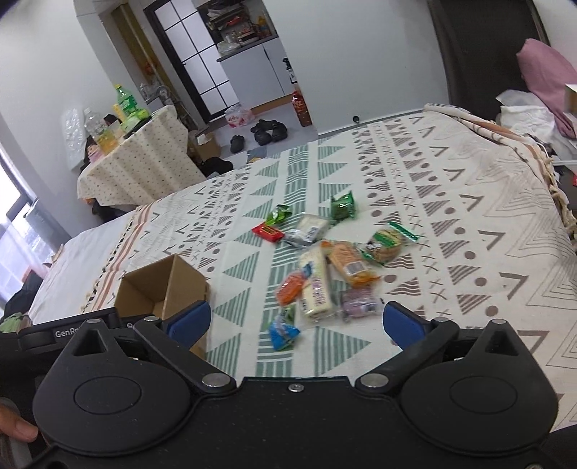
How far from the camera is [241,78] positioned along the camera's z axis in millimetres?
2383

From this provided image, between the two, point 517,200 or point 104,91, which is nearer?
point 517,200

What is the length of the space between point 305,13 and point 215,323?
5.119 ft

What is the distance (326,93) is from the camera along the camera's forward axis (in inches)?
58.32

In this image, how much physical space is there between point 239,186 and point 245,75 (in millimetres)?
2266

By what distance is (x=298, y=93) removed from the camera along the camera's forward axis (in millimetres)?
1813

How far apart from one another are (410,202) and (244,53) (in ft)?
8.46

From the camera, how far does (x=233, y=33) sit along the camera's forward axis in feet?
7.46

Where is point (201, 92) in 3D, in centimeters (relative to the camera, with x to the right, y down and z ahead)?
(-121.1, -184.8, 292.5)

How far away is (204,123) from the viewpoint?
3.23 meters

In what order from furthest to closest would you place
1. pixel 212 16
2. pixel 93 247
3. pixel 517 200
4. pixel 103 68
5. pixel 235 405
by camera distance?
pixel 212 16, pixel 103 68, pixel 93 247, pixel 517 200, pixel 235 405

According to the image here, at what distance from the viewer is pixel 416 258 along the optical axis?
35.1cm

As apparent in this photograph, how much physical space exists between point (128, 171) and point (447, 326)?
1.13 meters

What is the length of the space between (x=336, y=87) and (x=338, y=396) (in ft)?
5.56

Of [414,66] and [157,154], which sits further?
[414,66]

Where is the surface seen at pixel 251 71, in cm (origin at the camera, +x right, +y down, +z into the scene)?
(-44.6, -167.2, 232.8)

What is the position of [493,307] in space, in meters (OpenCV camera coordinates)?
(0.233, 0.084, 0.248)

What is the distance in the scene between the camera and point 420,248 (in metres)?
0.36

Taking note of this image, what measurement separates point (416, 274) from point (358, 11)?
1.49 meters

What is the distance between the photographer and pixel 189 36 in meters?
2.37

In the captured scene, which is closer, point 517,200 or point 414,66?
point 517,200

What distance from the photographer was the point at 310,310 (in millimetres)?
330

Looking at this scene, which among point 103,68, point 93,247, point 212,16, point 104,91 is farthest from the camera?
point 212,16
